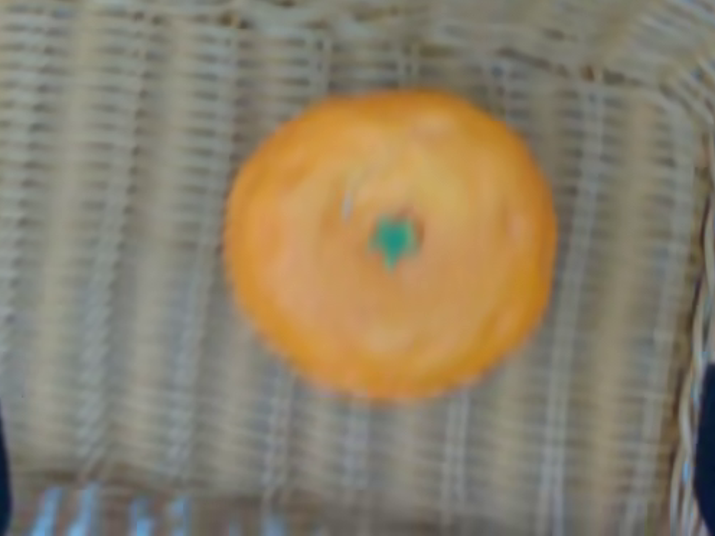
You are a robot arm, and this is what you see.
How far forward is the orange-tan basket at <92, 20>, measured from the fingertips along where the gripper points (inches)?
About 5.5 inches along the axis.
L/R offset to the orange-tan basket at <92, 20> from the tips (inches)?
Roughly 2.4 inches to the left.
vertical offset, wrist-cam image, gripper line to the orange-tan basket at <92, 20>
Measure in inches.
That's 1.0 inches up, gripper frame.
